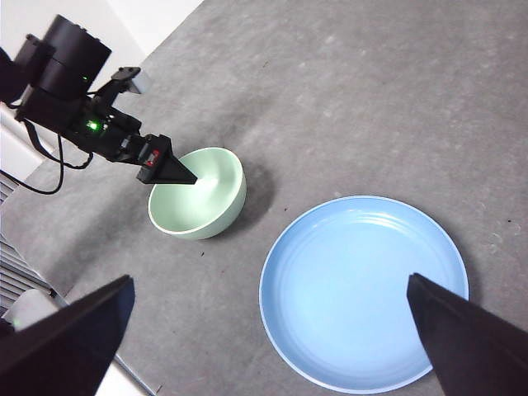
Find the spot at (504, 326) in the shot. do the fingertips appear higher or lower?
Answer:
The fingertips are higher in the shot.
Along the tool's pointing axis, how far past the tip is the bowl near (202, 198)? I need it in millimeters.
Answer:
About 387 millimeters.
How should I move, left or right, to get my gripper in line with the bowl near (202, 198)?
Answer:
Pretty sure it's left.
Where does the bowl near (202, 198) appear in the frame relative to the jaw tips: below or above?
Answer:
In the frame, the bowl near (202, 198) is above the jaw tips.
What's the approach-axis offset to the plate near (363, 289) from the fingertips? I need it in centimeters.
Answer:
Something like 21.3 centimeters.
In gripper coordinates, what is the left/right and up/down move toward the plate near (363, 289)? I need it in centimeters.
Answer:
You'd move 9.3 centimeters right and 15.1 centimeters down.
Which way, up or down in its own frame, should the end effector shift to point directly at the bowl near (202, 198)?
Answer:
Shift down.
